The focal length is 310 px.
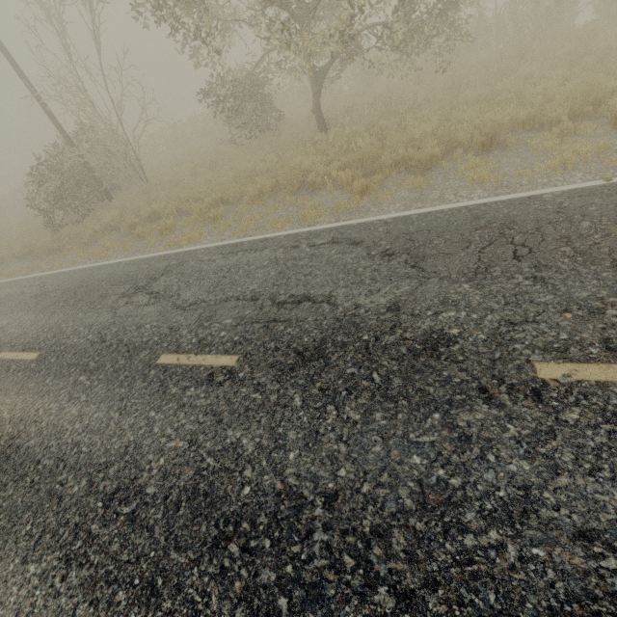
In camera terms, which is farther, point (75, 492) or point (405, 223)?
point (405, 223)

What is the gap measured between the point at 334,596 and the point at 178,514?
1.69m

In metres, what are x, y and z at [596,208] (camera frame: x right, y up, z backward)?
(4.02, 1.39, -4.31)

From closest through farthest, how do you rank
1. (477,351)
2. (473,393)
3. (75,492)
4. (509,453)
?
(509,453) < (473,393) < (477,351) < (75,492)

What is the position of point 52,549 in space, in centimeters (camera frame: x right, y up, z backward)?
(-271, -256, -327)

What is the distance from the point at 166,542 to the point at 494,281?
15.1ft

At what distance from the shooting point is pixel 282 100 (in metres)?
19.8

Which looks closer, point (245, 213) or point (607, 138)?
point (607, 138)

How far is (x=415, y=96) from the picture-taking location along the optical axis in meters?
10.4

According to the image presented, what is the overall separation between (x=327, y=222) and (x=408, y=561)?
6.08 metres

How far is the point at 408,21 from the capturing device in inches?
341

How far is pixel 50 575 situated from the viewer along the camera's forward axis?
3.09m

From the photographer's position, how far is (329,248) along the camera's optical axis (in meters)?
5.82

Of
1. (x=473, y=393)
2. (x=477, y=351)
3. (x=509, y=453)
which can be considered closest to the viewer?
(x=509, y=453)

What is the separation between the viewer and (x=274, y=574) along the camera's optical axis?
2490mm

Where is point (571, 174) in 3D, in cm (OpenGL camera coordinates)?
(458, 233, -538)

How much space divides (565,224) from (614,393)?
2717 mm

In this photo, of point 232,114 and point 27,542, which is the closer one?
point 27,542

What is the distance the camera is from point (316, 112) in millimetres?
11398

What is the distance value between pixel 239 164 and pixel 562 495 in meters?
13.4

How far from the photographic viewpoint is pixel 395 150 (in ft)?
26.3

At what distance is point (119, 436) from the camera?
4.05 meters
